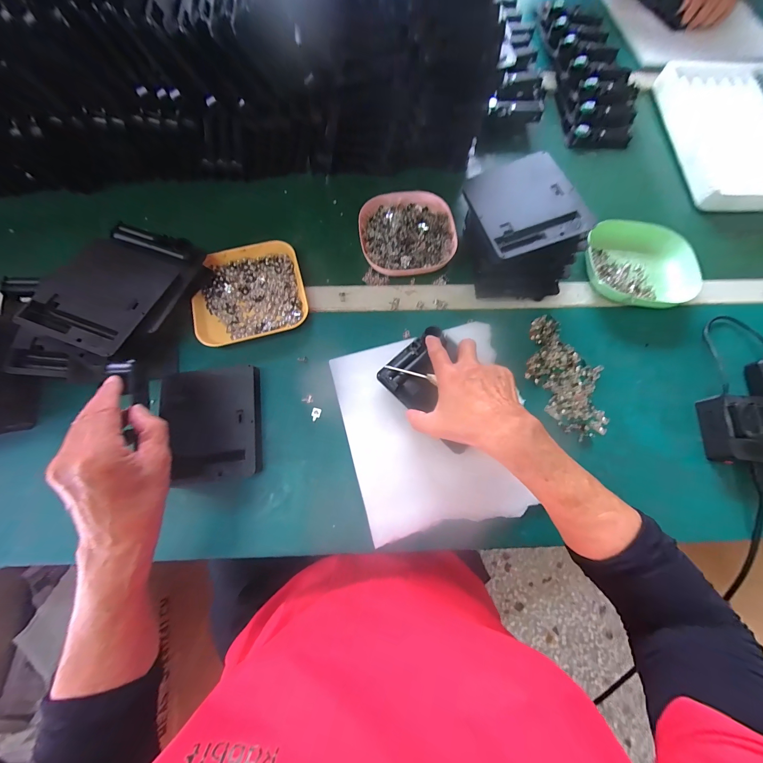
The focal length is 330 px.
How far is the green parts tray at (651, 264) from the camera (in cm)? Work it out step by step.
Opposite edges: (586, 266), (700, 266)
Physical size ≈ 16.0 cm
Size in pixels = 700 - 586 = 114 px
Depth = focal length · physical size / size in pixels = 330 · 16.0 / 114 = 46.3 cm
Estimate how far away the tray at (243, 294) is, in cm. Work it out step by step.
Opposite edges: (191, 308), (303, 282)
Physical size ≈ 15.7 cm
Size in pixels = √((303 - 191)² + (308 - 282)²) = 115 px
Depth = focal length · physical size / size in pixels = 330 · 15.7 / 115 = 45.1 cm
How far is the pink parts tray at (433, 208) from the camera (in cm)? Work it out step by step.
Opposite edges: (358, 233), (457, 233)
Physical size ≈ 14.3 cm
Size in pixels = 457 - 358 = 99 px
Depth = focal length · physical size / size in pixels = 330 · 14.3 / 99 = 47.7 cm
